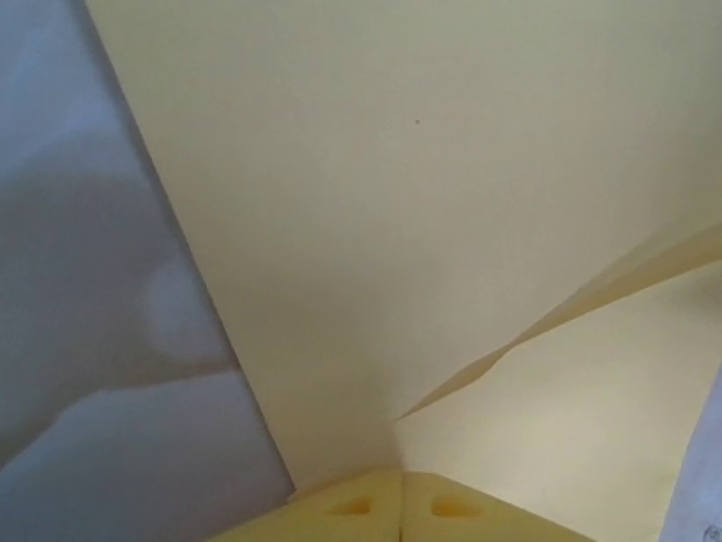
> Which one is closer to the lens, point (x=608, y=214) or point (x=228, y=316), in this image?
point (x=228, y=316)
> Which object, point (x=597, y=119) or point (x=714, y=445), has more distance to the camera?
point (x=714, y=445)
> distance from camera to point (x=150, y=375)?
approximately 3.0 inches
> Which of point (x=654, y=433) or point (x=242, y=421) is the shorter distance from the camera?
point (x=242, y=421)
